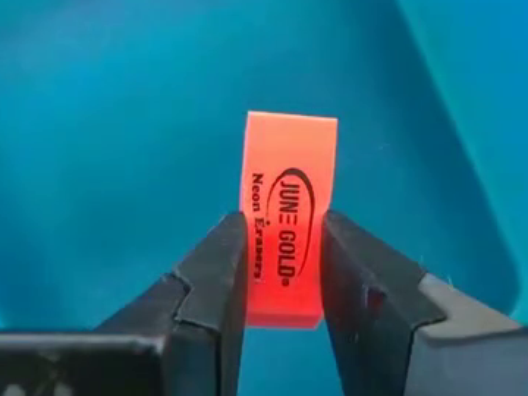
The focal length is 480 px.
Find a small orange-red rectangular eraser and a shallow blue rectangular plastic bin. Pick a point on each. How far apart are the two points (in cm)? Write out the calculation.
Small orange-red rectangular eraser: at (288, 216), depth ≈ 10.1 cm
Shallow blue rectangular plastic bin: at (37, 106), depth ≈ 15.4 cm
Difference across the image ≈ 8.2 cm
Depth difference = 15.4 - 10.1 = 5.3 cm
Total distance = √(difference across the image² + depth difference²) = √(8.2² + 5.3²) = 9.8 cm
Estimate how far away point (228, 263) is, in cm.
7.8
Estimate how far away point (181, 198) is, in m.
0.157
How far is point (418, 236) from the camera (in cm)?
16.4
